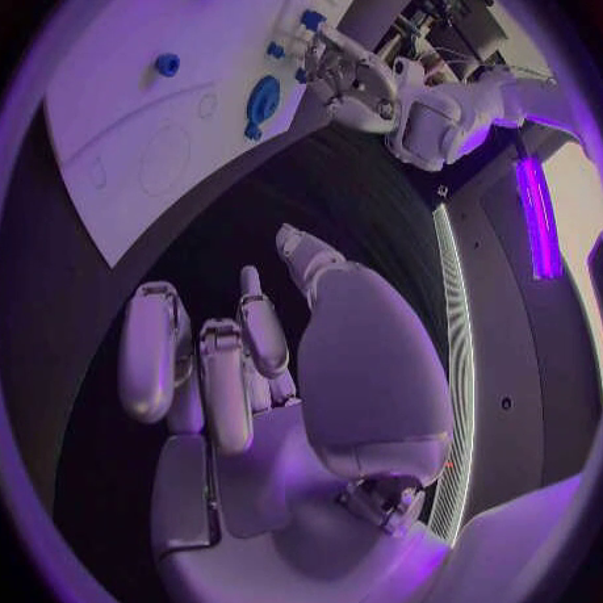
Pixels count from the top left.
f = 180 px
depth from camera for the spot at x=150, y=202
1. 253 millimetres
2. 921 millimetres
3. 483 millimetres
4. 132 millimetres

4

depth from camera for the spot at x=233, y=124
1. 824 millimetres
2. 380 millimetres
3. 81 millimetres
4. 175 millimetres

4

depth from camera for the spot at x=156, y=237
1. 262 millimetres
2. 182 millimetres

2

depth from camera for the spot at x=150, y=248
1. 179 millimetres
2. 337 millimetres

1

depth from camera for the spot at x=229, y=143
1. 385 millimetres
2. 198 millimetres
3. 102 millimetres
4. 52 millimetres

2

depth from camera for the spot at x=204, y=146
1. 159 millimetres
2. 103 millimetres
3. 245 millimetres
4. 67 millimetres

1

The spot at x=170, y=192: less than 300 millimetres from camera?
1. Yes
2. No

1

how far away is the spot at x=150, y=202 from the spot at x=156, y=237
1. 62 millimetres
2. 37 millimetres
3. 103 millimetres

1

